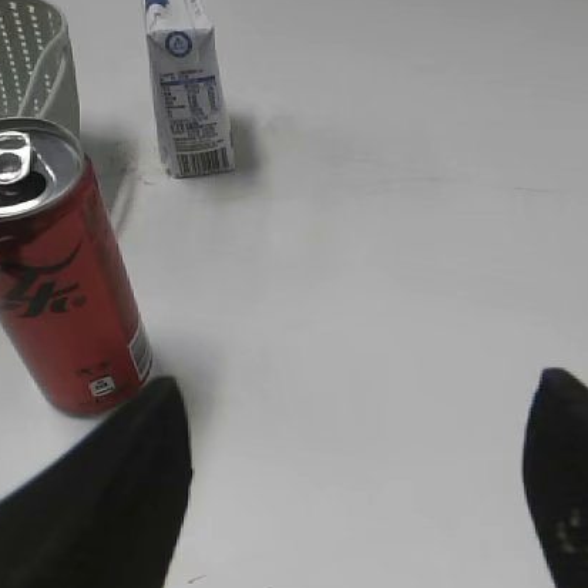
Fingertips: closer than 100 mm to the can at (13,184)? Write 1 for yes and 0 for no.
0
